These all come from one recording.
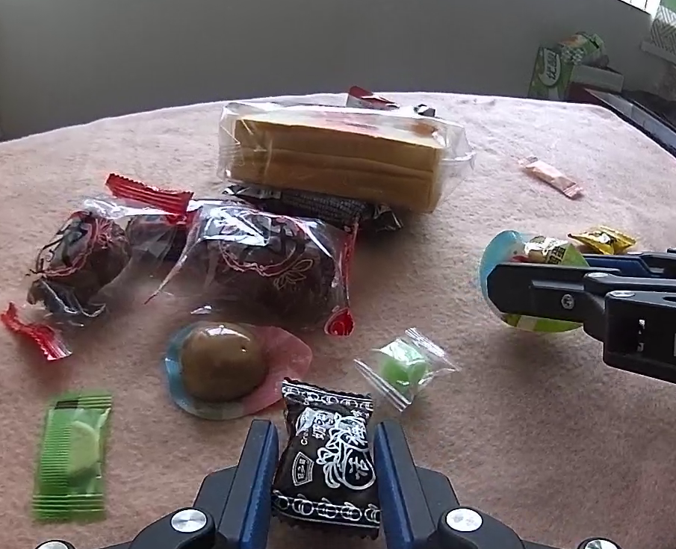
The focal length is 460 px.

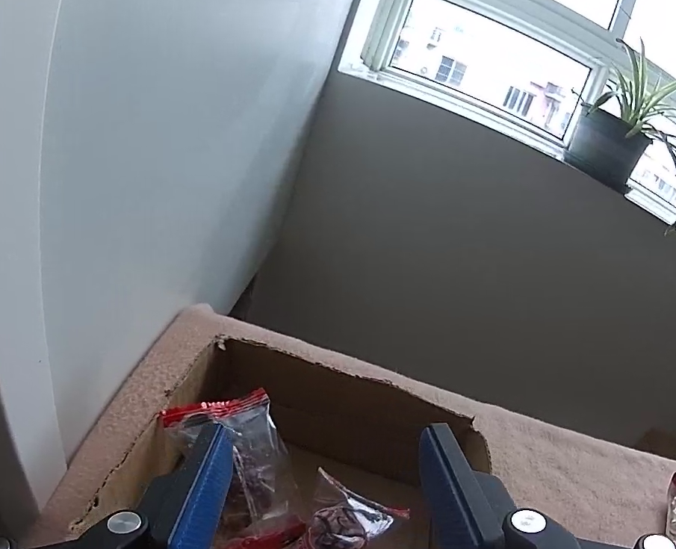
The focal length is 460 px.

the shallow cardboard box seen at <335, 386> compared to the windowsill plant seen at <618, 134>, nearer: the shallow cardboard box
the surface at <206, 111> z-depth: 0.28 m
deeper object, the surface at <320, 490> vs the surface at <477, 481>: the surface at <320, 490>
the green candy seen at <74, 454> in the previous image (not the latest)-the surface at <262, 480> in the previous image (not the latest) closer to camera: the surface at <262, 480> in the previous image (not the latest)
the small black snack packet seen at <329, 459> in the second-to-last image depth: 0.11 m
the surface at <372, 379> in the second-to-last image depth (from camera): 0.16 m
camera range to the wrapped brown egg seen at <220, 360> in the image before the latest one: 0.14 m
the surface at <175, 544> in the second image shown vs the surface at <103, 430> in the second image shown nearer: the surface at <175, 544> in the second image shown
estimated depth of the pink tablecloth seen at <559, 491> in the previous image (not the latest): 0.12 m
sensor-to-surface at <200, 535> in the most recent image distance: 0.08 m
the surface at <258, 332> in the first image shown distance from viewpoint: 0.16 m
